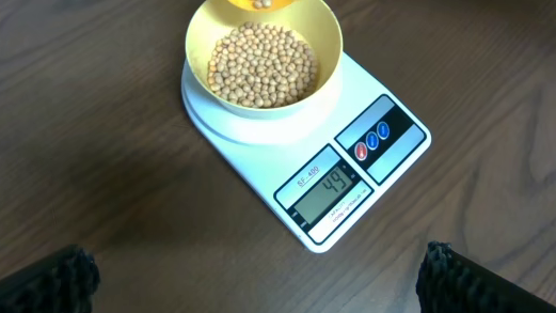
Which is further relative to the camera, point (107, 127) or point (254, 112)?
point (107, 127)

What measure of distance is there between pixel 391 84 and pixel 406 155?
8.1cm

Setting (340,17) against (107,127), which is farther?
(340,17)

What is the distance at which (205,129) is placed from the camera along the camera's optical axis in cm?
29.8

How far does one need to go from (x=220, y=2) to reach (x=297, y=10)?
0.065 meters

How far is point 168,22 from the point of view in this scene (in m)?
0.362

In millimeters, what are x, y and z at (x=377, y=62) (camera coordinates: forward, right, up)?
(356, 100, 96)

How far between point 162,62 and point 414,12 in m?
0.276

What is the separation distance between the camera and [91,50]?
0.346 m

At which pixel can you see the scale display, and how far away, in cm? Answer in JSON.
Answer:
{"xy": [335, 192], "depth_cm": 29.0}

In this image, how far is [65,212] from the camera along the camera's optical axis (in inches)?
11.40

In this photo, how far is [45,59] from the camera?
340 mm

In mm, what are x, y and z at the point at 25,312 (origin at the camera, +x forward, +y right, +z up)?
(69, -52, -32)

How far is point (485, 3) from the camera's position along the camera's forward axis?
389 mm

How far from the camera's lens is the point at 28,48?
0.344 metres

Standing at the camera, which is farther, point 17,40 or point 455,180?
point 17,40

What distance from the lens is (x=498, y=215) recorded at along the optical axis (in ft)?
1.008

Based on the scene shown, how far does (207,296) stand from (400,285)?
0.154 meters
